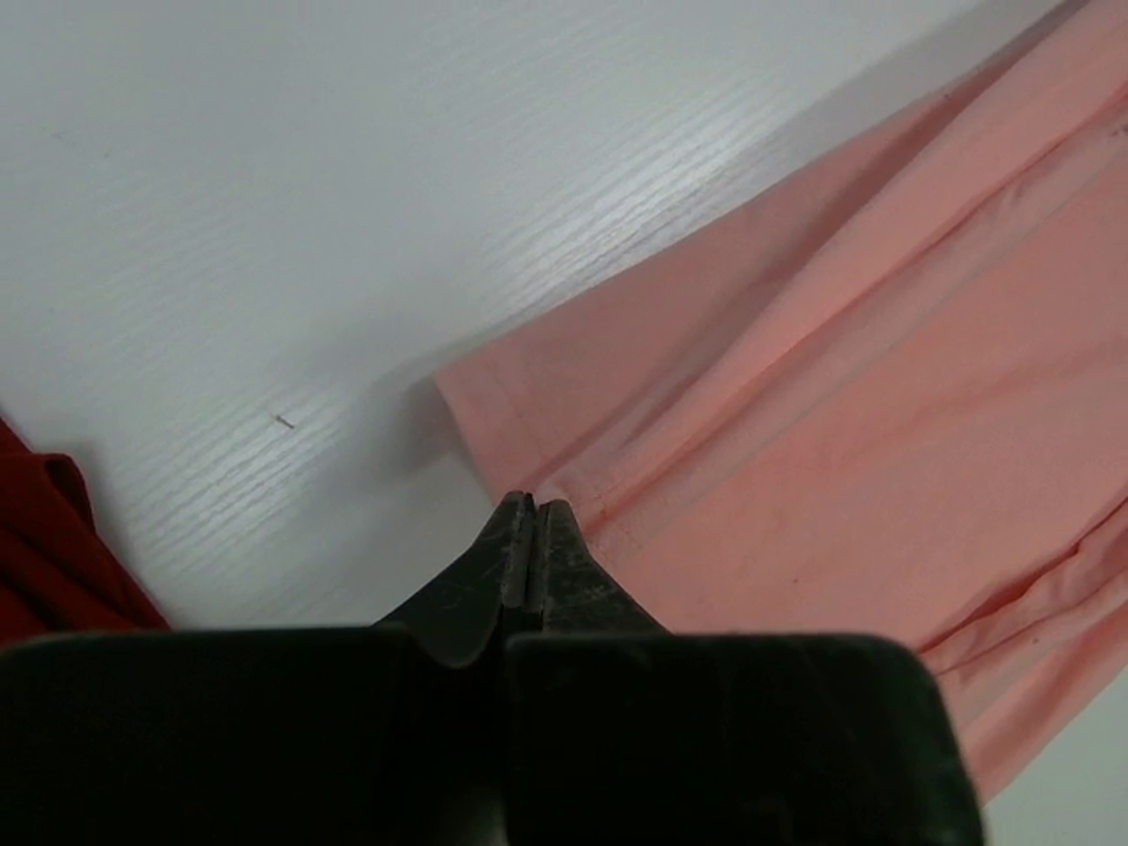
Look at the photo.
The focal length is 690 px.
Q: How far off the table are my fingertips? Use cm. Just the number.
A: 8.8
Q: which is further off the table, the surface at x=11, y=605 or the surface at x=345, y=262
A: surface at x=11, y=605
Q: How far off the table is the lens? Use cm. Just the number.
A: 23.3
